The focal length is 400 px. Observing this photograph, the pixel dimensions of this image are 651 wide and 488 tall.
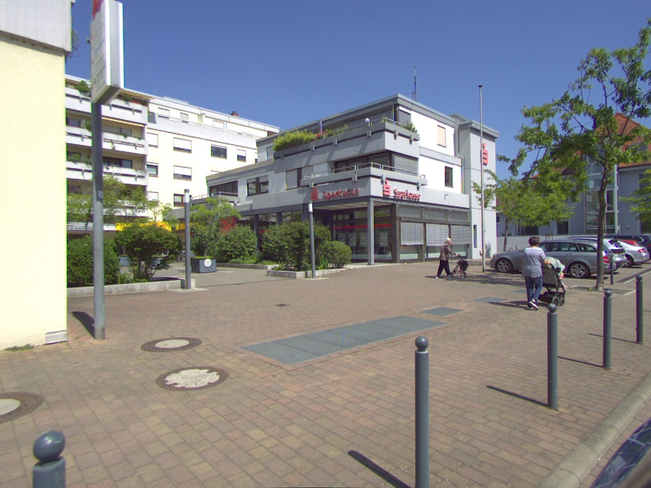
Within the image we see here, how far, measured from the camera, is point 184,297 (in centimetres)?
1039

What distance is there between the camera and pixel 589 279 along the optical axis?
14890mm

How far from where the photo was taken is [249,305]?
8746mm

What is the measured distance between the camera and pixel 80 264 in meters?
11.0

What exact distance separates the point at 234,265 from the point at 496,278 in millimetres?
15563

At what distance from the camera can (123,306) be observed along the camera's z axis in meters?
8.67

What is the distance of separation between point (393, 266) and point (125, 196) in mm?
25980

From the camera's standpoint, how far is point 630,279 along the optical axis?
14903 mm

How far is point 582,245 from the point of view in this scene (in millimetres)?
15852

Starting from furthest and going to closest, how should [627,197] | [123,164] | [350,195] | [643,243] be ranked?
[123,164]
[627,197]
[643,243]
[350,195]

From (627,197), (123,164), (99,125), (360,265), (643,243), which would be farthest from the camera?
(123,164)

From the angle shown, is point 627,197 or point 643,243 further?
point 627,197

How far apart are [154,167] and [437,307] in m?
35.9

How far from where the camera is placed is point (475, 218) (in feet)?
94.3

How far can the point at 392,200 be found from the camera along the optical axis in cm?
2203

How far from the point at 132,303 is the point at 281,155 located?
67.4 feet

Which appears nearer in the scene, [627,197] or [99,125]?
[99,125]

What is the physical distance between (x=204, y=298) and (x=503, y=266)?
13161 millimetres

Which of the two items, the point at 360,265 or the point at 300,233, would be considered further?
the point at 360,265

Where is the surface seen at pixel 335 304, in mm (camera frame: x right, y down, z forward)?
(229, 1293, 8972)

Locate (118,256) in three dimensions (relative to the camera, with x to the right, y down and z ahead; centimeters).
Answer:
(-615, 36, 1182)

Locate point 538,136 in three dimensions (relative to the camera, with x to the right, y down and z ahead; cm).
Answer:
(669, -326, 1285)

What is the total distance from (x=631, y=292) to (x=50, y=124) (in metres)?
14.0
